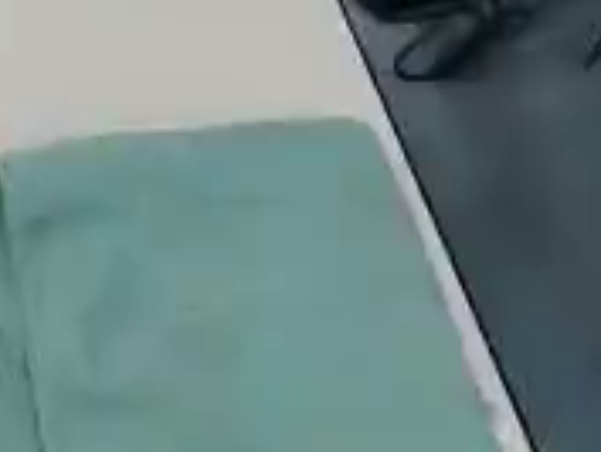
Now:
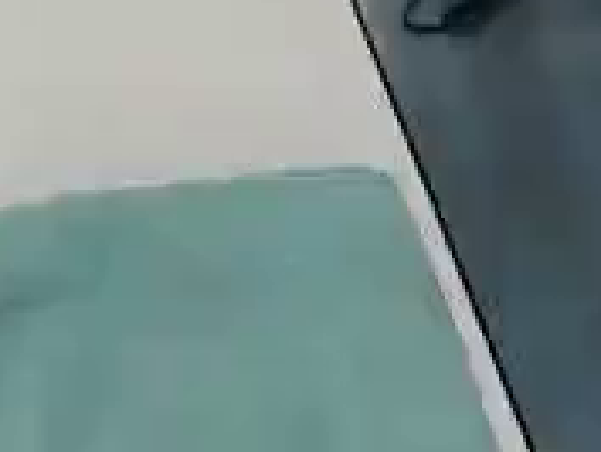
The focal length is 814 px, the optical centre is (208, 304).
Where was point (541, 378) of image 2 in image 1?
[532, 403]
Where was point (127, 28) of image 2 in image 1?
[149, 17]
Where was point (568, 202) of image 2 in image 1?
[553, 237]
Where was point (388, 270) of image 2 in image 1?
[369, 201]
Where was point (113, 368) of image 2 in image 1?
[139, 273]
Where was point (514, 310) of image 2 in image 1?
[504, 338]
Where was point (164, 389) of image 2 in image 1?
[182, 290]
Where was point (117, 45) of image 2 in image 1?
[140, 30]
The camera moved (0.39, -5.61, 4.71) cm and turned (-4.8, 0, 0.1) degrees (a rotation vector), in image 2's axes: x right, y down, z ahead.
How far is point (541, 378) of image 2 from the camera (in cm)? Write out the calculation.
Same point in image 1: (532, 403)
Lens distortion: small
Without the rotation = (532, 403) rotated by (4.8, 0, -0.1) degrees = (530, 334)
Disparity in y = 334 - 378 = -44 px
Pixels from centre = 334 - 304 = 30 px
Depth = (focal length * move down - pixels from centre * move ahead) / disparity = (814 * (-5.61) - 30 * 4.71) / (-44) = (-4566.54 - 141.3) / (-44) = -4707.84 / (-44) = 107.0 cm
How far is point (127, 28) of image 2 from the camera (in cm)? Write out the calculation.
Same point in image 1: (149, 17)
Lens distortion: small
Without the rotation = (149, 17) rotated by (4.8, 0, -0.1) degrees = (146, -62)
Disparity in y = -62 - 28 = -90 px
Pixels from centre = -62 - 304 = -366 px
Depth = (focal length * move down - pixels from centre * move ahead) / disparity = (814 * (-5.61) - (-366) * 4.71) / (-90) = (-4566.54 - (-1723.86)) / (-90) = -2842.68 / (-90) = 31.6 cm
